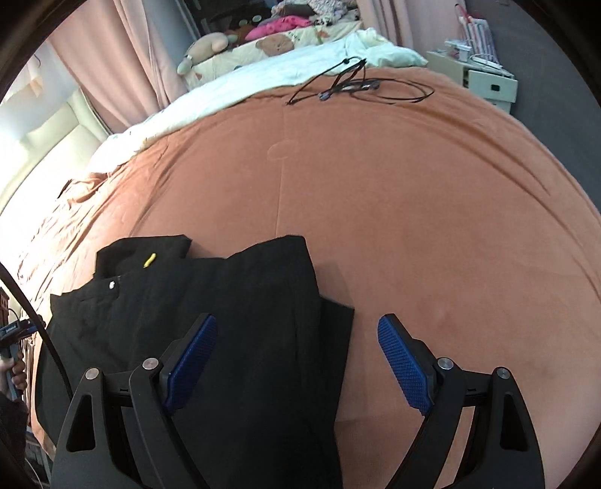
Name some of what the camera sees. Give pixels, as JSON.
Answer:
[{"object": "white bedside cabinet", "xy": [485, 81]}]

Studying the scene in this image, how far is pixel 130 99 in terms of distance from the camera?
39.56 inches

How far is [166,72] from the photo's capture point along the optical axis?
36.22 inches

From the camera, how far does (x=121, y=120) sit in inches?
43.16

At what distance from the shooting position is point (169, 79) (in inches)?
37.90

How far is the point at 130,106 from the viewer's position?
3.431 ft
